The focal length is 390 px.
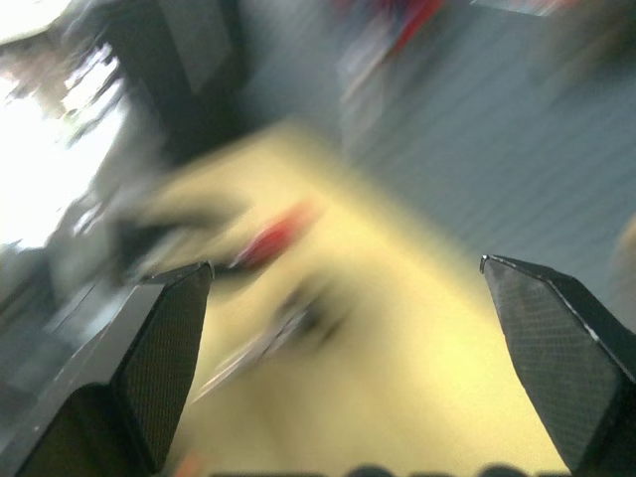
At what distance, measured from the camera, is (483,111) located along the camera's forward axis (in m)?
0.308

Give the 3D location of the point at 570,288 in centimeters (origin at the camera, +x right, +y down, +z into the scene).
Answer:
(5.1, 1.0, 7.7)

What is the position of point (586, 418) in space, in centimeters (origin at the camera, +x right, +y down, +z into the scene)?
(4.6, 3.1, 6.6)

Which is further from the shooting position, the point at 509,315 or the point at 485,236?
the point at 485,236

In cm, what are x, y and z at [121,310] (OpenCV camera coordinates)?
(-3.6, 1.4, 7.3)

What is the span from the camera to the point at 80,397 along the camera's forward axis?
0.057 meters

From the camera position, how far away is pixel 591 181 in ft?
0.842

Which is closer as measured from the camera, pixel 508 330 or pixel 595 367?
pixel 595 367

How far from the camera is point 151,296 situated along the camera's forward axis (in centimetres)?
7.6

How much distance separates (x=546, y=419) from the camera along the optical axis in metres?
0.078

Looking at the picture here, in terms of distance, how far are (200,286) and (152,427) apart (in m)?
0.038

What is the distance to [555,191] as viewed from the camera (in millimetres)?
286

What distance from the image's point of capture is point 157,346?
2.84 inches

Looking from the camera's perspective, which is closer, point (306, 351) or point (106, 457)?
point (106, 457)

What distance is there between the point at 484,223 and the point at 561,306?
12.58 inches

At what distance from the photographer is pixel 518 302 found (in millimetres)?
91

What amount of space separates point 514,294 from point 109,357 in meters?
0.085

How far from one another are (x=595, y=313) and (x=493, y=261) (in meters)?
0.034

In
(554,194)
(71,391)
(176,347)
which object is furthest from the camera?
(554,194)

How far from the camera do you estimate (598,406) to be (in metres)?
0.063

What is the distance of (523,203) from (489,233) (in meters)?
0.059

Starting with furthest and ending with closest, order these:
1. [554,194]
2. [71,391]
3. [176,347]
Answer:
[554,194] → [176,347] → [71,391]

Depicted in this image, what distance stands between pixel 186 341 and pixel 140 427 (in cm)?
2.2
